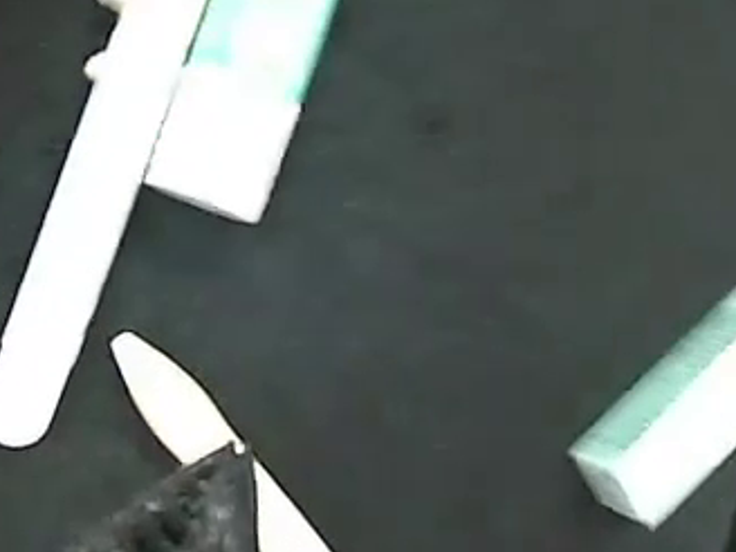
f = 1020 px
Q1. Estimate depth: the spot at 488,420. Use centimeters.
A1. around 21.8 cm

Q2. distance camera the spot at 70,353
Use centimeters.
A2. around 17.5 cm

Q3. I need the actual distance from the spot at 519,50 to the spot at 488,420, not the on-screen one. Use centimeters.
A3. around 7.8 cm

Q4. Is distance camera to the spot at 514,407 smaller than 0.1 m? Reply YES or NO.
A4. NO

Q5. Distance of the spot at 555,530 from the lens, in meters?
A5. around 0.227 m

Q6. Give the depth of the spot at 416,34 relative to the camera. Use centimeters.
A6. around 20.4 cm

